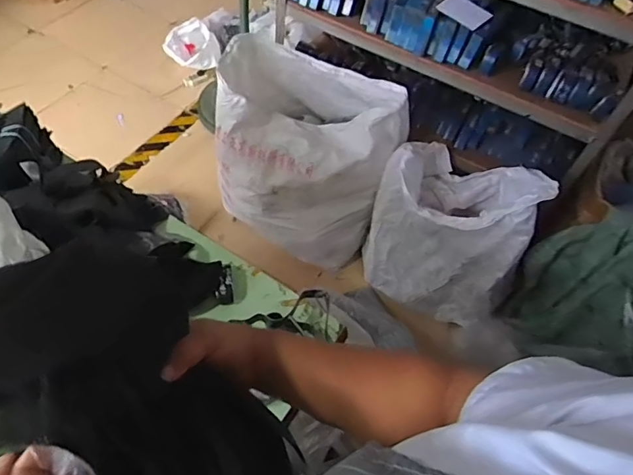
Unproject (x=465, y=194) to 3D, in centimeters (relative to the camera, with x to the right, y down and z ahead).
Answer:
(49.8, -14.6, 165.4)

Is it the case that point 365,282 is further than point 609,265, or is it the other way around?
point 365,282

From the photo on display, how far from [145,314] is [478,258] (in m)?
1.370

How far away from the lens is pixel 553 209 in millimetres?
1471

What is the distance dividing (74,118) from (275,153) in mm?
1262

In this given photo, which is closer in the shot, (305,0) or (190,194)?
(305,0)

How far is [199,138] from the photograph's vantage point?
2215mm

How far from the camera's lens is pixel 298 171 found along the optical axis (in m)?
1.597

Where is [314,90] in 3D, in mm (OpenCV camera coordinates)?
(-7, -513, 1713)

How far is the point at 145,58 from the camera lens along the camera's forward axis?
95.55 inches

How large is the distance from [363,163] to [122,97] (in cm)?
143.2

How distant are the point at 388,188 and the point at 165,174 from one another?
40.25 inches

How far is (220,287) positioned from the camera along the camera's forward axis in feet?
3.065

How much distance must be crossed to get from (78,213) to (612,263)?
52.73 inches

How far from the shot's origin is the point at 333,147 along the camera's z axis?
60.48 inches

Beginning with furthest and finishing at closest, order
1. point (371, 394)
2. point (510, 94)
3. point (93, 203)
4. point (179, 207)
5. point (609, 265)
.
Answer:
point (179, 207) > point (510, 94) > point (609, 265) > point (93, 203) > point (371, 394)

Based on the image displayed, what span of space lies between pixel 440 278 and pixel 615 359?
1.802 feet

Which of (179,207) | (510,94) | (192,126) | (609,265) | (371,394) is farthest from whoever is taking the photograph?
(192,126)

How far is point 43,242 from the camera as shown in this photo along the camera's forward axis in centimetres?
83.6

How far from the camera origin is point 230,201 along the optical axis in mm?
1827

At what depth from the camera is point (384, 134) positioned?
4.972 ft

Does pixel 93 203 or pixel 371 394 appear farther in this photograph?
pixel 93 203

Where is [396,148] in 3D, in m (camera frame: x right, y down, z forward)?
(0.257, -0.287, 1.586)
